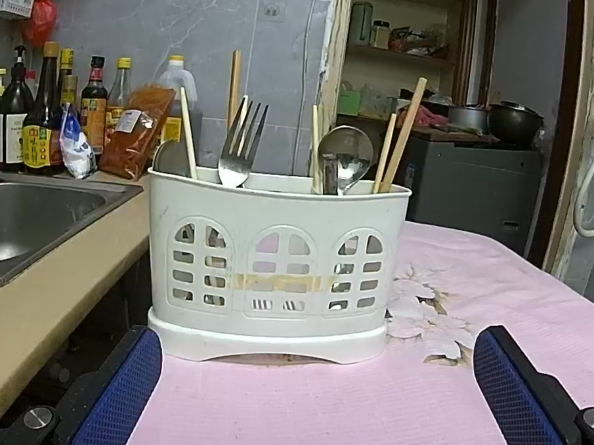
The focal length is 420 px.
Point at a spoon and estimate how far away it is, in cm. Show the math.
Location: (350, 145)
Endpoints: (336, 127), (356, 181)
Apparent size = sqrt((356 - 336)**2 + (181 - 127)**2) = 58 px
True size ~ 4.4 cm
Distance from the camera = focal length * true size / apparent size = 420 * 4.4 / 58 = 31.9 cm
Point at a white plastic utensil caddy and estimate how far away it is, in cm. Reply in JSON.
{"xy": [267, 265], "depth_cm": 26.4}
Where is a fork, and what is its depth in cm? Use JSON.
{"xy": [244, 133], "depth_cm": 30.0}
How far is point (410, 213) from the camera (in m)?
1.38
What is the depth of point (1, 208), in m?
0.62
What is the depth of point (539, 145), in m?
1.35
